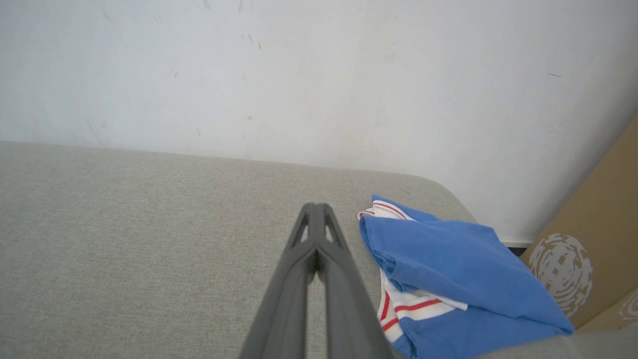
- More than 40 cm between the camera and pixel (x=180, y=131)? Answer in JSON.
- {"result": true}
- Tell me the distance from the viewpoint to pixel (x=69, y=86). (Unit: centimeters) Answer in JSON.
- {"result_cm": 53.6}
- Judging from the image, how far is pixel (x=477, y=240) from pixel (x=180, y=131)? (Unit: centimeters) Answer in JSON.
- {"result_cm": 65.0}
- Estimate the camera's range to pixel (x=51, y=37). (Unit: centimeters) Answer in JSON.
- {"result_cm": 48.0}
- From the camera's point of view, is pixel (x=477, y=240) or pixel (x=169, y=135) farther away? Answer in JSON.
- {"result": "pixel (x=169, y=135)"}
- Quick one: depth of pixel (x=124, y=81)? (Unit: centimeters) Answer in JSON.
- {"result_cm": 53.3}
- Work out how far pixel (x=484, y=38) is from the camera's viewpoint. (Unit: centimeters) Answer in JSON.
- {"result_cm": 48.9}
